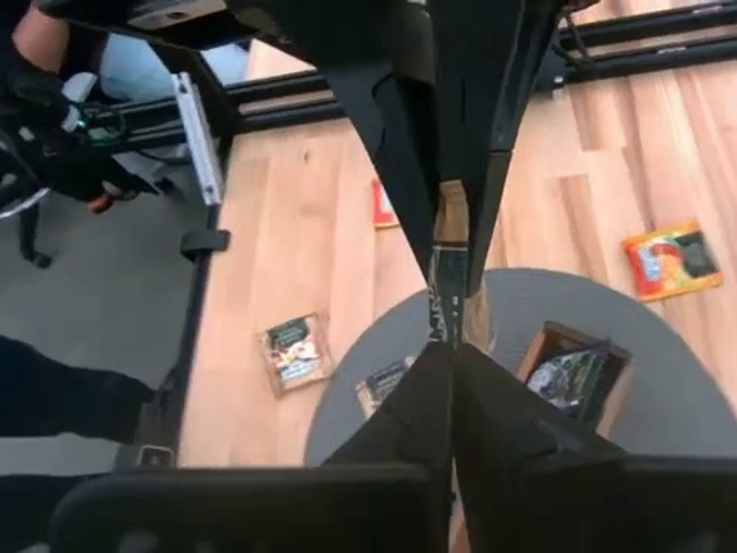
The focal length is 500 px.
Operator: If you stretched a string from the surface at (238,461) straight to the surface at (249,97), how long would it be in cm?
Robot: About 46.1 cm
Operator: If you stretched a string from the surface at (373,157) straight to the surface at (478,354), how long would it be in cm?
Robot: About 5.0 cm
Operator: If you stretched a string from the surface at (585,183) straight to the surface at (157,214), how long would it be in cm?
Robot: About 159.3 cm
